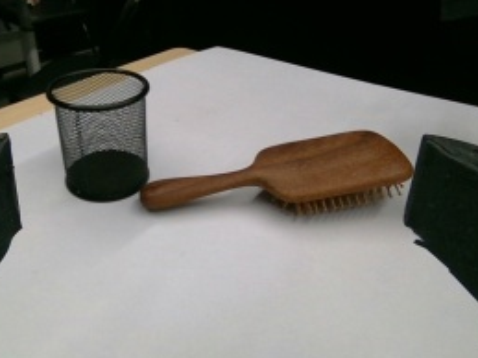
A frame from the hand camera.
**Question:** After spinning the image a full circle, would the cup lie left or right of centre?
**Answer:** left

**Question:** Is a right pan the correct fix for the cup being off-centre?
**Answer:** no

